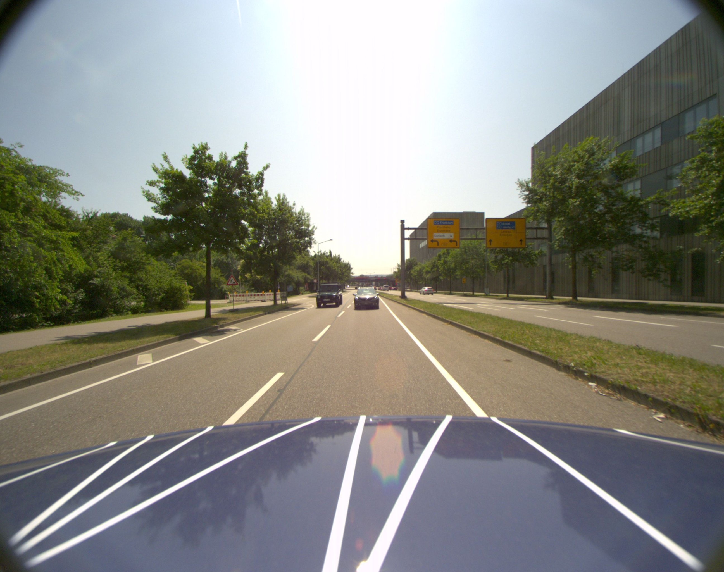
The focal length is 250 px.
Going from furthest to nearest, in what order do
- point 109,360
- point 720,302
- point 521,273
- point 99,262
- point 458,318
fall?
1. point 521,273
2. point 720,302
3. point 99,262
4. point 458,318
5. point 109,360

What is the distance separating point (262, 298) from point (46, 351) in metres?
29.5

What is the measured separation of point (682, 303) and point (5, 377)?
34.2m

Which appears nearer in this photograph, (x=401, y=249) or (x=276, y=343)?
(x=276, y=343)

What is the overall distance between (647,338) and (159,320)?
65.2 feet

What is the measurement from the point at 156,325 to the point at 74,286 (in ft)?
24.9

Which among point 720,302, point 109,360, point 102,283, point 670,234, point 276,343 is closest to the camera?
point 109,360

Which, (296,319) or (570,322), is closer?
(570,322)

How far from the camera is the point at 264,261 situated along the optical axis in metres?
20.7

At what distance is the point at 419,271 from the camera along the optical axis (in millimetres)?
72409

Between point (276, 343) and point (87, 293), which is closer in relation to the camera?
point (276, 343)

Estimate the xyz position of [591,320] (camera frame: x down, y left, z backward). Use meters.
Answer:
(1.44, -10.29, -11.47)

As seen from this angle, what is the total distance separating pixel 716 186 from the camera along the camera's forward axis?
38.8ft

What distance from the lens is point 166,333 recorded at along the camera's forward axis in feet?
30.7

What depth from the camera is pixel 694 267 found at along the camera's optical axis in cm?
1969

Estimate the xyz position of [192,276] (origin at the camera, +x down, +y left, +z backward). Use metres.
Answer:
(-2.10, 28.98, -42.98)

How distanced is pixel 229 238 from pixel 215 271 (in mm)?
35337

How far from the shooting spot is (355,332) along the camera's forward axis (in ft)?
30.6

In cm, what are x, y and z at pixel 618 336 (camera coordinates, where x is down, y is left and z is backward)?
(146, -788, -786)

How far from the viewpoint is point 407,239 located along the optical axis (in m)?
24.8

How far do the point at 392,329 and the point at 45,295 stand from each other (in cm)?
1625

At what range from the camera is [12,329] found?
1112 centimetres

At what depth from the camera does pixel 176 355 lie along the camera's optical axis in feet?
22.2
